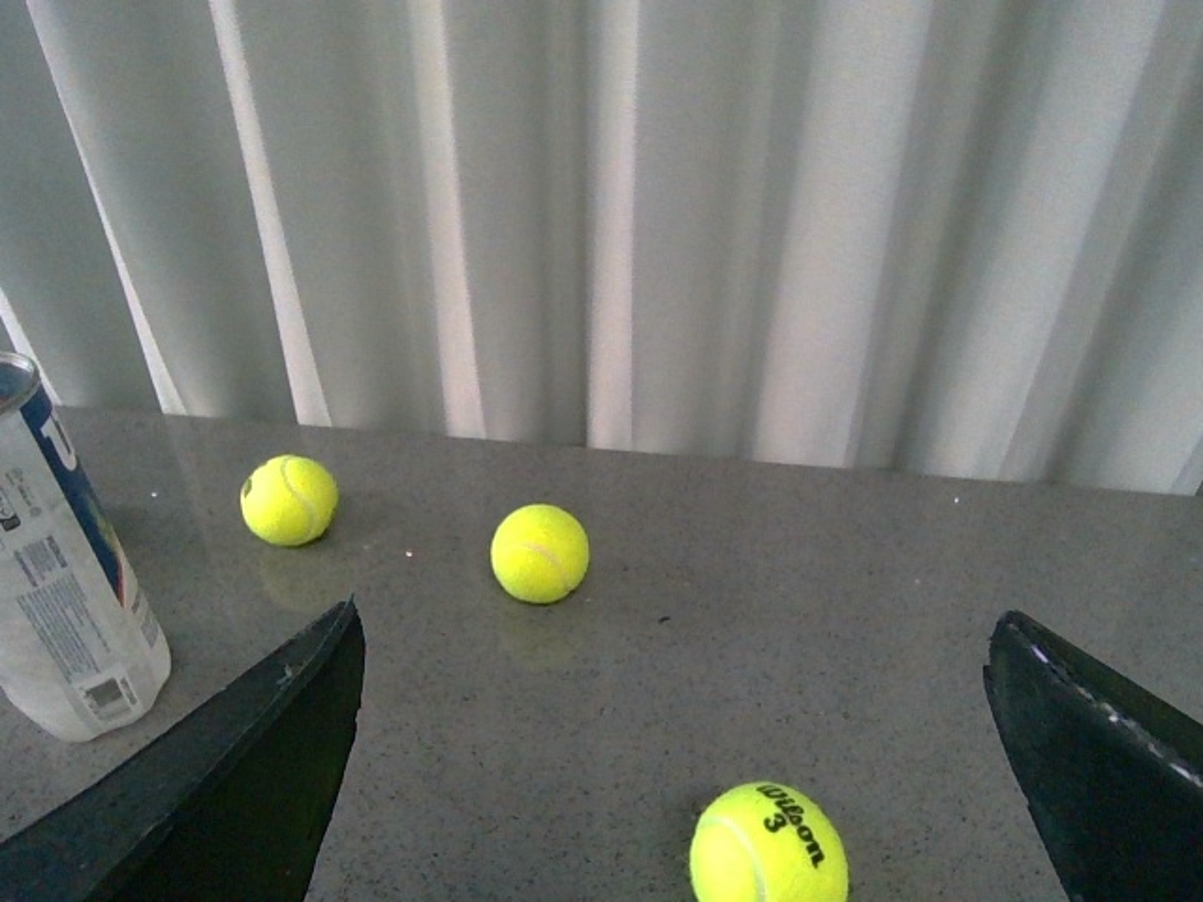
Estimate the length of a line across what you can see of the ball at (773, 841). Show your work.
Physical span: about 6.4 cm
Endpoints: (690, 841), (841, 841)
Span in pixels = 841 - 690 = 151 px
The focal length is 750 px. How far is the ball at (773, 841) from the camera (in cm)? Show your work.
Depth = focal length * physical span / span in pixels = 750 * 6.4 / 151 = 31.8 cm
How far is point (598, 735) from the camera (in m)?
0.43
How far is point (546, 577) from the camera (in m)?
0.50
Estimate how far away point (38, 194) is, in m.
0.65
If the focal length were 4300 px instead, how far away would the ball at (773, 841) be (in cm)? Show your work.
Depth = focal length * physical span / span in pixels = 4300 * 6.4 / 151 = 182.3 cm
